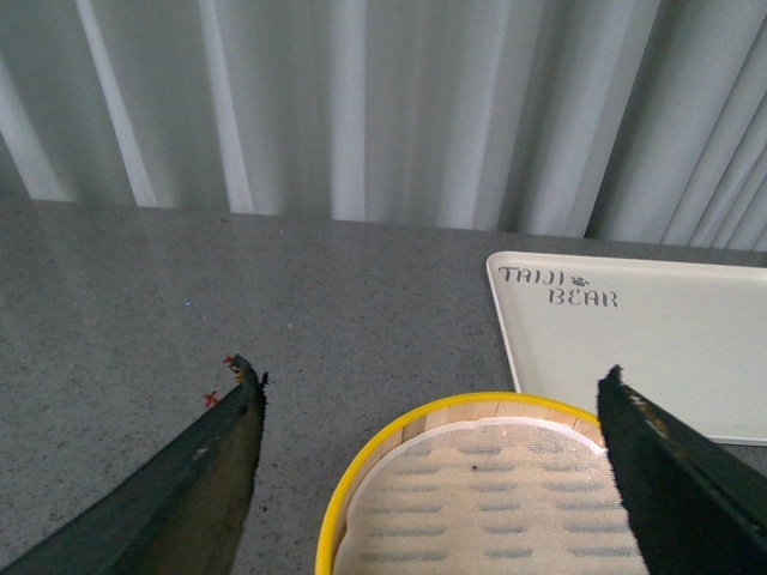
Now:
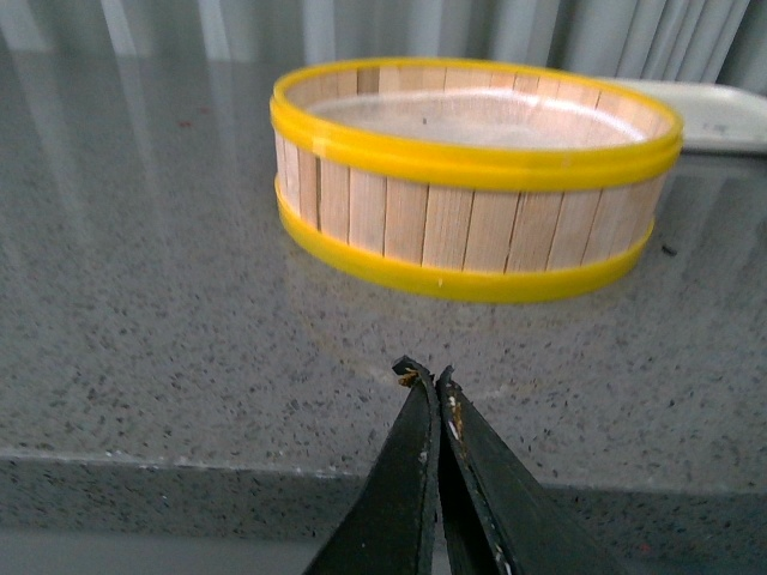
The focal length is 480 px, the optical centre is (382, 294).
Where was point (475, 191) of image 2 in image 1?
out of view
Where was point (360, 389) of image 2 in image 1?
out of view
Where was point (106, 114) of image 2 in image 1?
[124, 362]
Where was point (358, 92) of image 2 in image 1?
[403, 441]
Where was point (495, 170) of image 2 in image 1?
out of view
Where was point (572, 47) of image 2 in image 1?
[614, 213]
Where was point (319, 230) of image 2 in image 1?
out of view
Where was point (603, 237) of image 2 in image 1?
out of view
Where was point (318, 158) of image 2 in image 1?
out of view
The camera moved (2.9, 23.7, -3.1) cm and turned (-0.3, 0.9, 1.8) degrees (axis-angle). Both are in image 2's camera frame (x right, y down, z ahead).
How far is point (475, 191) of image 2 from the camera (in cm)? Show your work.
Match in image 1: out of view, so can't triangulate
Depth ~ 18.3 cm
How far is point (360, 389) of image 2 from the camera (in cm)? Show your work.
Match in image 1: out of view, so can't triangulate
Depth ~ 16.6 cm
